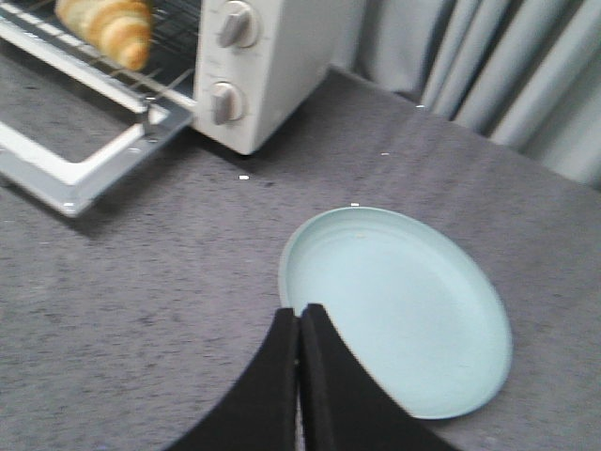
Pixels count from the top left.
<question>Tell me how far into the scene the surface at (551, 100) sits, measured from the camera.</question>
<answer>614 mm.</answer>
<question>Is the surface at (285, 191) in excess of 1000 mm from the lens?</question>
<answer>No.</answer>
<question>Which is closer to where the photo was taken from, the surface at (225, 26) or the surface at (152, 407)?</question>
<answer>The surface at (152, 407).</answer>
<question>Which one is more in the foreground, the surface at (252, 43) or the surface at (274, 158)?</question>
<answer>The surface at (252, 43).</answer>
